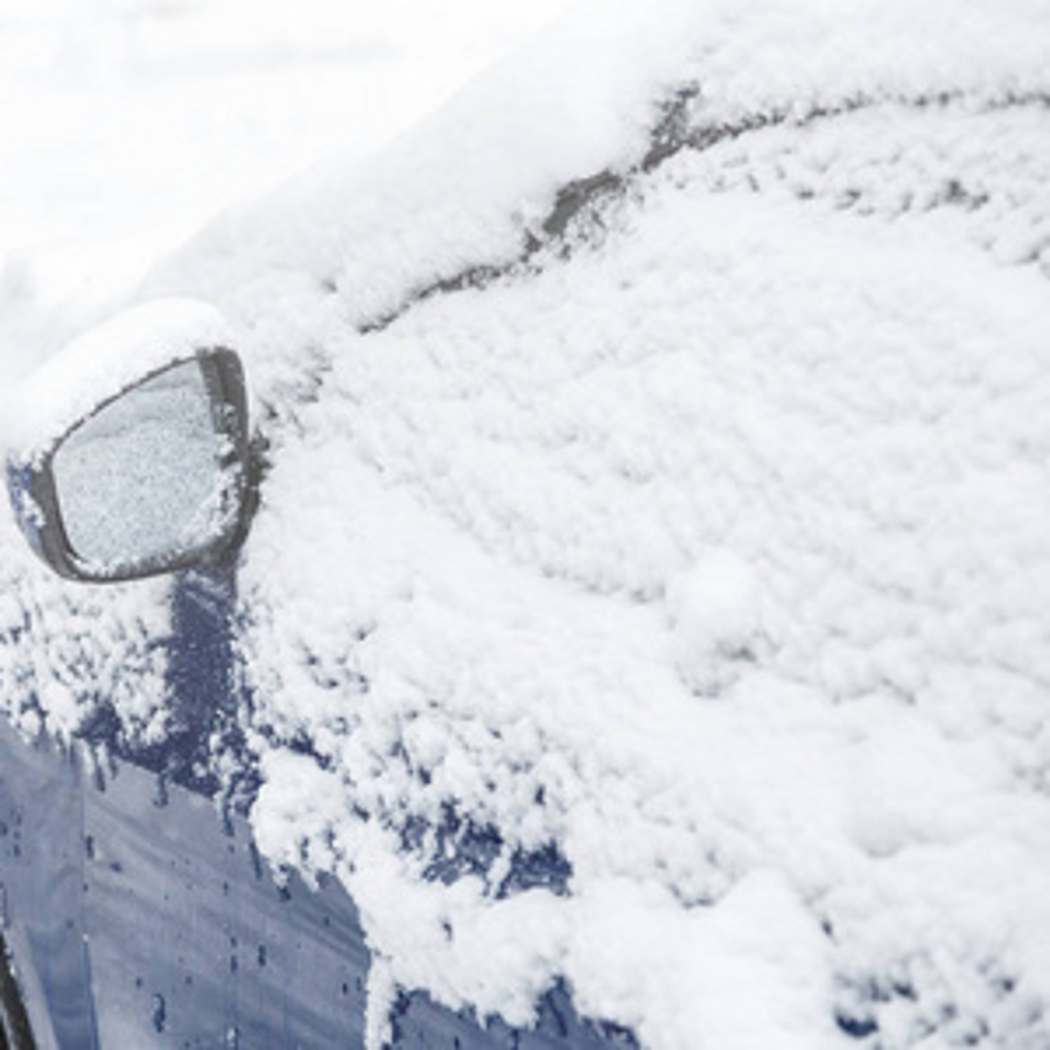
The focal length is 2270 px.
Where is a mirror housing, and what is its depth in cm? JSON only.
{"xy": [145, 477], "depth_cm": 197.5}
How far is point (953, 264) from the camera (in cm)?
170.1
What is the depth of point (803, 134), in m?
1.78
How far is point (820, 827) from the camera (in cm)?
165.7
